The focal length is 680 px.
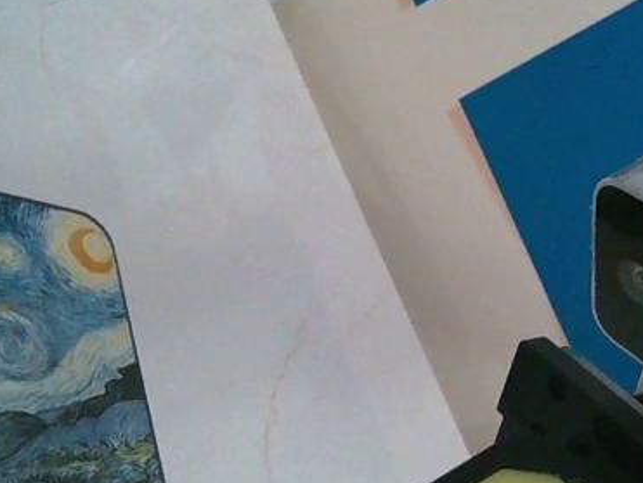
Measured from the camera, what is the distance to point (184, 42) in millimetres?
569

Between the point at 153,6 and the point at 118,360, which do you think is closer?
the point at 118,360

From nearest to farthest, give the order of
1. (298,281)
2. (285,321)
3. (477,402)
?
(285,321) < (298,281) < (477,402)

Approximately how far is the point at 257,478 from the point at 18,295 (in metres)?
0.214

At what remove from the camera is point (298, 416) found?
0.469 m

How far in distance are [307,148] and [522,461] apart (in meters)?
0.553

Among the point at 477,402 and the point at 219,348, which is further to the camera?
the point at 477,402

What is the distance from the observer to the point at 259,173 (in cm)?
57.4

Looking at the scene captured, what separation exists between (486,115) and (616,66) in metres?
0.138

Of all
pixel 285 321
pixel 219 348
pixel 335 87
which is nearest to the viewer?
pixel 219 348

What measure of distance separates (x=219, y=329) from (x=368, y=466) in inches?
6.49

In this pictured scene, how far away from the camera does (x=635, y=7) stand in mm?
644

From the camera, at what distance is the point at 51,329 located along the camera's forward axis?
248 mm

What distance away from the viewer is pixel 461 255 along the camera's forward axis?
2.397 feet

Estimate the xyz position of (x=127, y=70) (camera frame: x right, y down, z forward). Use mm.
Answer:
(-129, -115, 489)

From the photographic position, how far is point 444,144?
2.416ft

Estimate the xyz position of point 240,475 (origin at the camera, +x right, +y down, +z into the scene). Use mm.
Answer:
(-47, 136, 397)

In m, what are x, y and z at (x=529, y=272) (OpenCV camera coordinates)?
(0.219, 0.033, 0.698)

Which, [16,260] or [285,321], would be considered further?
[285,321]

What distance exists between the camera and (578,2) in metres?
0.668

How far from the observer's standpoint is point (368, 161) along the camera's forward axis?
77.6cm

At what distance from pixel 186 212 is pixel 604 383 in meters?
0.355

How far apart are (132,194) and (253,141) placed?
6.89 inches
